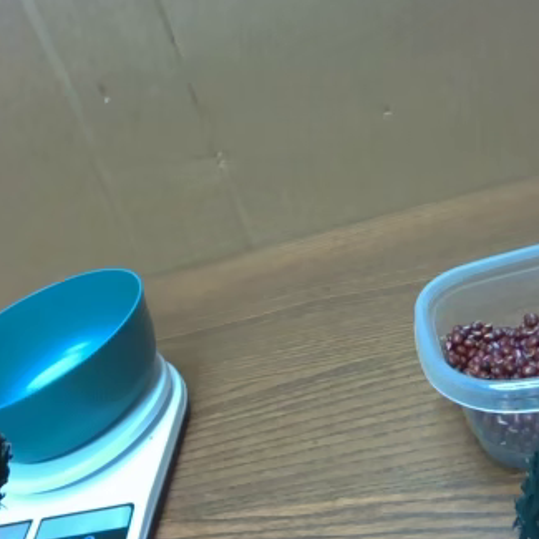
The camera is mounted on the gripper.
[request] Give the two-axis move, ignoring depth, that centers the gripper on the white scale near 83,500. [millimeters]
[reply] Left by 121mm / down by 209mm
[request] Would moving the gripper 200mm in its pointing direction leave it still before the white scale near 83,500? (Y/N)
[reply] N
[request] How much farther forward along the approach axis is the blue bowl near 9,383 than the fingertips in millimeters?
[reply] 283mm
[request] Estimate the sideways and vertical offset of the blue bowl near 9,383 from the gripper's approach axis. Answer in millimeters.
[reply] Left by 217mm / down by 203mm
